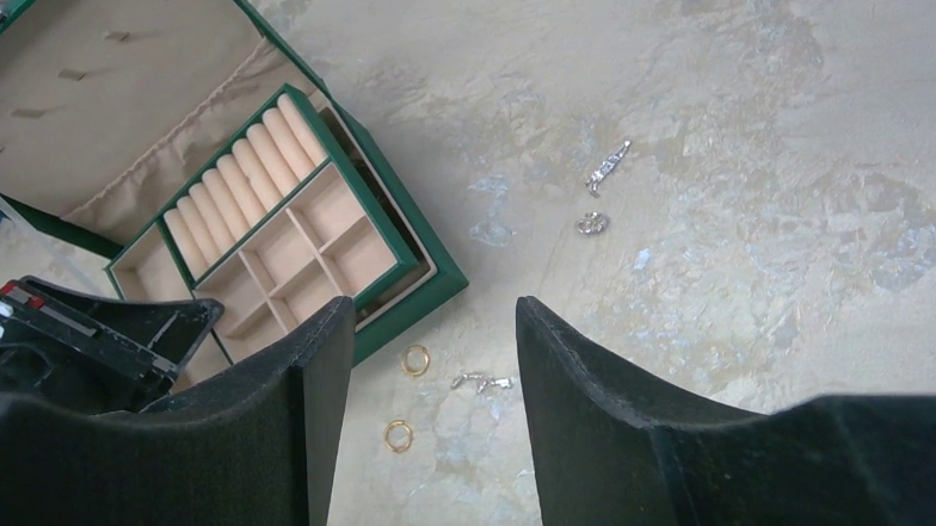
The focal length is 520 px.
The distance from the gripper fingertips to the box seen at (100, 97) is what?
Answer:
0.326 m
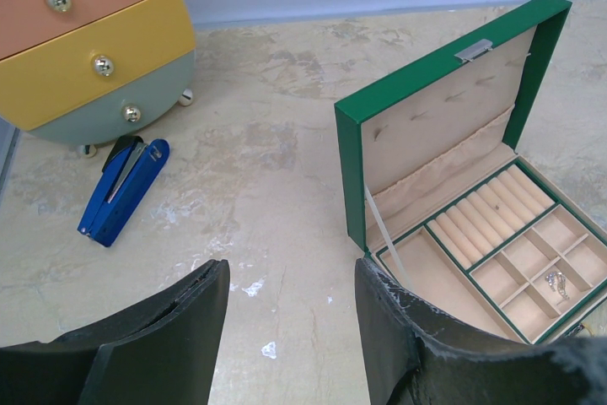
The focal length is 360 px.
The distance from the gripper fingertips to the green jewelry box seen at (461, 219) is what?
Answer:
0.301 m
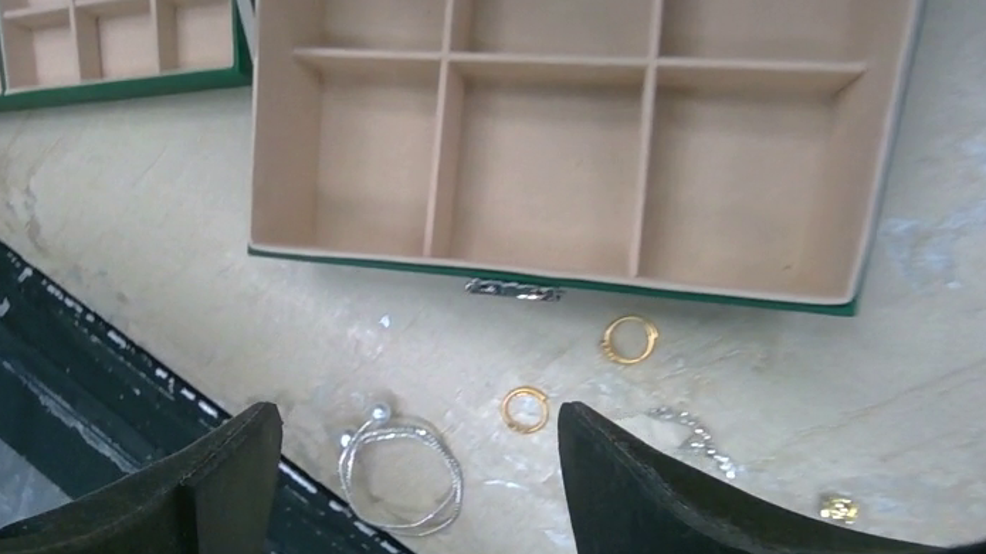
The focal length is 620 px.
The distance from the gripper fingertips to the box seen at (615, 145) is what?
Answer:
0.173 m
